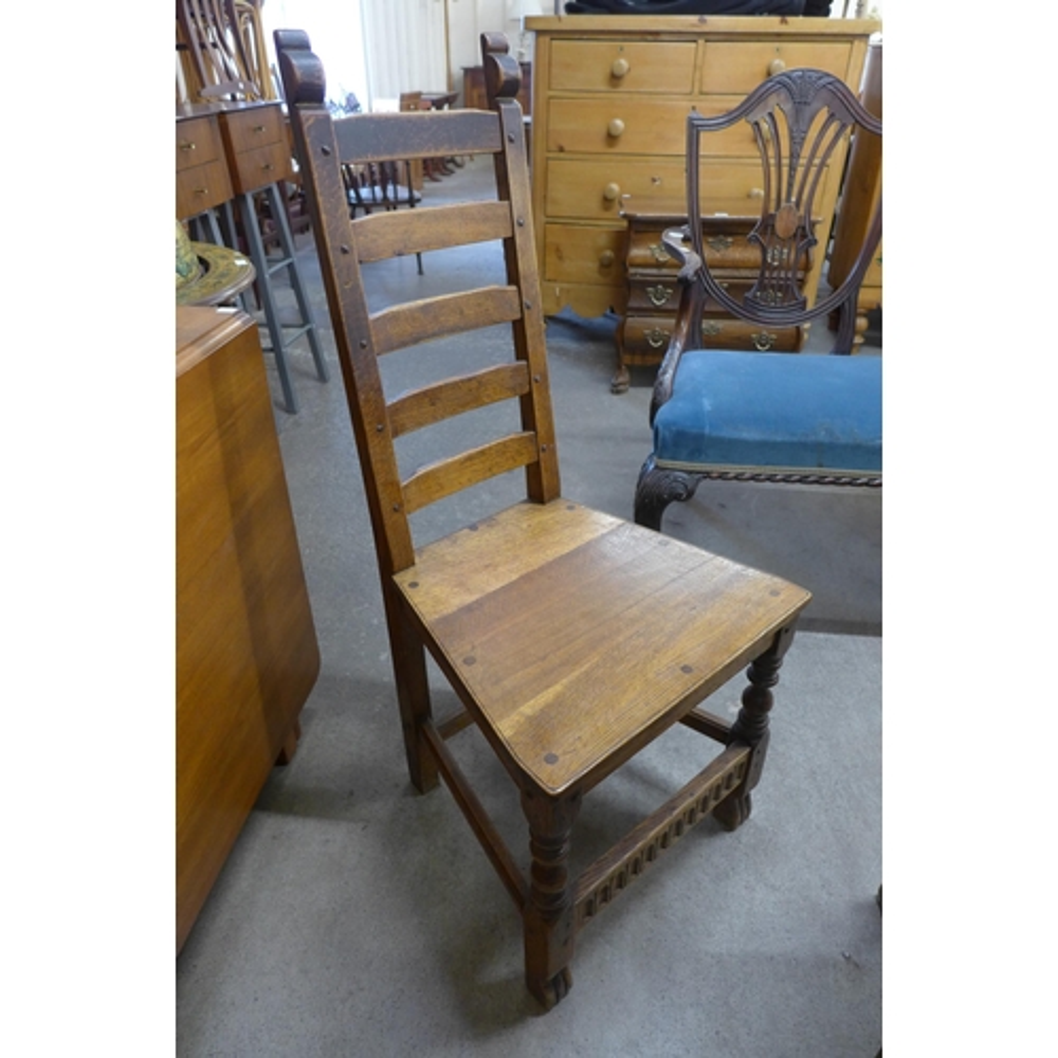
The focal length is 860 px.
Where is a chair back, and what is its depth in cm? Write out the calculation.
Location: (420, 309)
Opposite edges: (305, 34), (411, 563)
Size in the image = sqrt((411 - 305)**2 + (563 - 34)**2) = 540 px
Real size ~ 67.2 cm
Distance = focal length * real size / size in the image = 860 * 67.2 / 540 = 107.0 cm
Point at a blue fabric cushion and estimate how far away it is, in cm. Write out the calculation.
Location: (773, 413)
Opposite edges: (654, 417), (881, 411)
Size in the image = sqrt((881 - 654)**2 + (417 - 411)**2) = 227 px
Real size ~ 40.5 cm
Distance = focal length * real size / size in the image = 860 * 40.5 / 227 = 153.4 cm
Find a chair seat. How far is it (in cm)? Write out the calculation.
Location: (585, 631)
Opposite edges: (415, 614), (771, 635)
Size in the image = sqrt((771 - 415)**2 + (635 - 614)**2) = 357 px
Real size ~ 42.7 cm
Distance = focal length * real size / size in the image = 860 * 42.7 / 357 = 102.9 cm
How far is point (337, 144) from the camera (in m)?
0.943
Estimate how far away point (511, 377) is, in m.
1.179
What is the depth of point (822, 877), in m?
1.204
